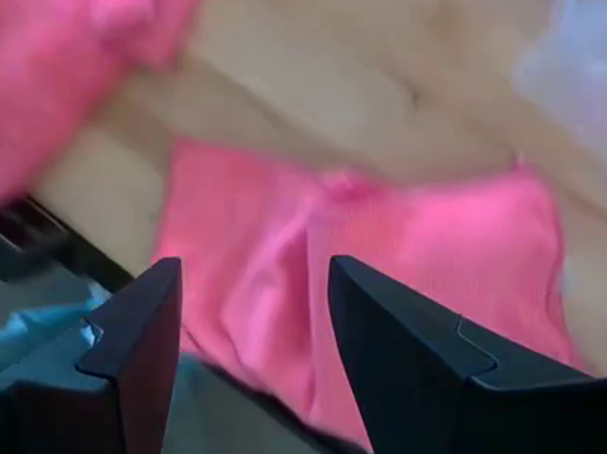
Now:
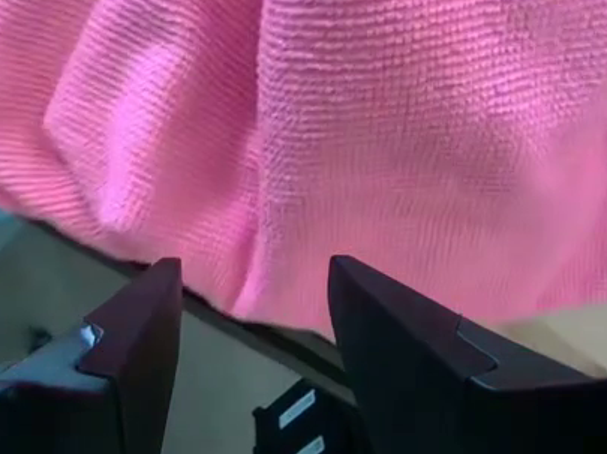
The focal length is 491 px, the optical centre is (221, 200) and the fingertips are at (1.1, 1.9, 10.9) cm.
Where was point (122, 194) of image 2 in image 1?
[254, 353]
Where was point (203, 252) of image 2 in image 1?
[293, 388]
